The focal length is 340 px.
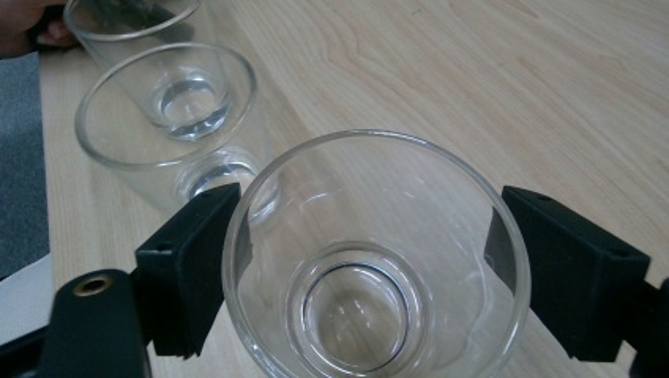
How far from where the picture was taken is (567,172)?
0.693 ft

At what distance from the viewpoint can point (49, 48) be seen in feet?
0.98

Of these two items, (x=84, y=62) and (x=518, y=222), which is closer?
(x=518, y=222)

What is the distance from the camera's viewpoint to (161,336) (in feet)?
0.23

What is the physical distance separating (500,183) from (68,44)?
36.7 centimetres

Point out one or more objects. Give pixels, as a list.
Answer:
- clear drinking glass (371, 260)

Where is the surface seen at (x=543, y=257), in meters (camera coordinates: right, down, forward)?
(0.049, 0.016, 0.080)

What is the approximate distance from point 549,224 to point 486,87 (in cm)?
20.6

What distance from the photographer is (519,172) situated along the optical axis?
21.3 centimetres

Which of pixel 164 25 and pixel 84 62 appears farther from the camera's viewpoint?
pixel 84 62

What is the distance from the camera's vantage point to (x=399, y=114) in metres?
0.24

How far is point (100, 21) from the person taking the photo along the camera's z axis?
203mm

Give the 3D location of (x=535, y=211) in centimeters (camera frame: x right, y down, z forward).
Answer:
(4.9, 0.6, 8.3)

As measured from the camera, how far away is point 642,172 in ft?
0.69

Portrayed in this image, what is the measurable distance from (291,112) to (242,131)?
11.9 centimetres

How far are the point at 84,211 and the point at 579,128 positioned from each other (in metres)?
0.33

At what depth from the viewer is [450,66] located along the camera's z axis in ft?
0.88

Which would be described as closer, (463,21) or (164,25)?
(164,25)
